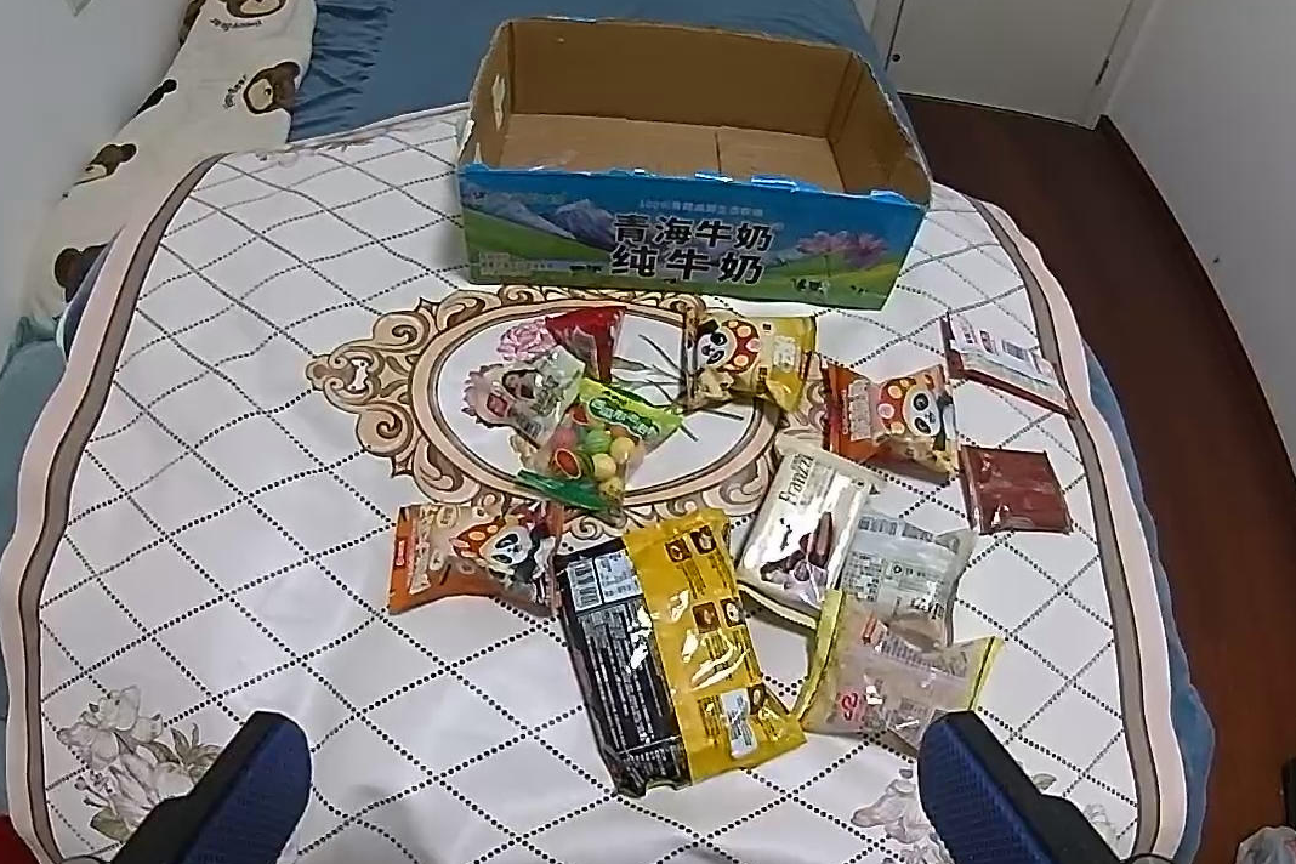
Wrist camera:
From the camera's view, which side of the dark red packet seen at 1013,489 should you push, right or left, to slide it toward the yellow packet seen at 682,708?
Right.
If every pixel's x is replaced by the image width minus x, which side of the dark red packet seen at 1013,489 does the yellow packet seen at 682,708 land on, right or left?
Right.
Suppose the image is mirrored top-to-bottom; is the dark red packet seen at 1013,489 then positioned lower in it than the yellow packet seen at 682,708?
Yes.
